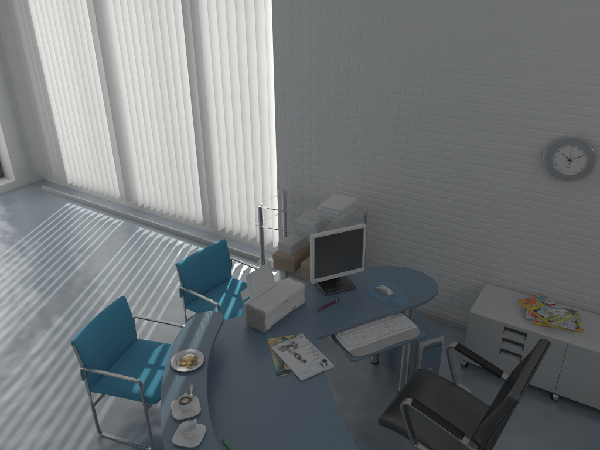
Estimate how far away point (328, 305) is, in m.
3.120
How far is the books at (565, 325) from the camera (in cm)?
344.7
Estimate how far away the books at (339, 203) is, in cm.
406.5
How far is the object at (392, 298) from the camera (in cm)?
324.0
